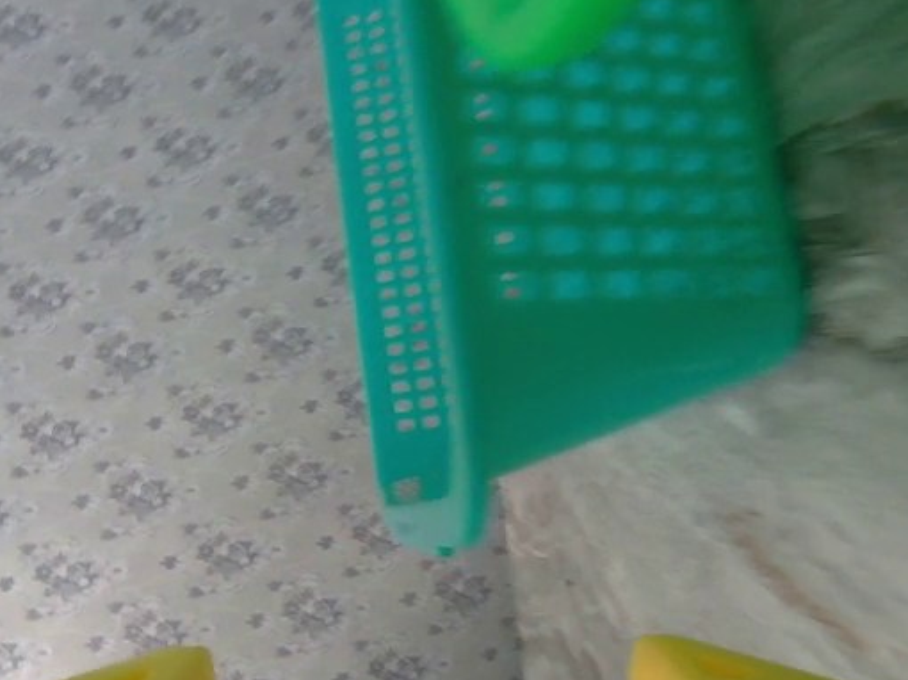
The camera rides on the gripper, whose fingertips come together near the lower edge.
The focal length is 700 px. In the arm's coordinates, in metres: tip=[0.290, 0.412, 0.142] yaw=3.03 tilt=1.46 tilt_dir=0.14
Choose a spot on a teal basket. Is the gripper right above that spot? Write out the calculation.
Teal basket: pixel (568, 234)
Spot straight below the gripper: right of the image
Offset right in the image ≈ -0.091 m
Offset up in the image ≈ 0.018 m
Image right, in the arm's axes = (cos(yaw), sin(yaw)) = (cos(3.03), sin(3.03)) = (-0.994, 0.111)
Image up, in the arm's axes = (-sin(yaw), cos(yaw)) = (-0.111, -0.994)
Move = offset right · image right + offset up · image up = -0.091 · (-0.994, 0.111) + 0.018 · (-0.111, -0.994) = (0.088, -0.028) m
New position = tip + move = (0.290, 0.412) + (0.088, -0.028) = (0.378, 0.384) m
Length of the move = √(0.088² + (-0.028)²) = 0.092 m
Lined up (within 0.02 m)? 0.092 ≥ 0.02, so no
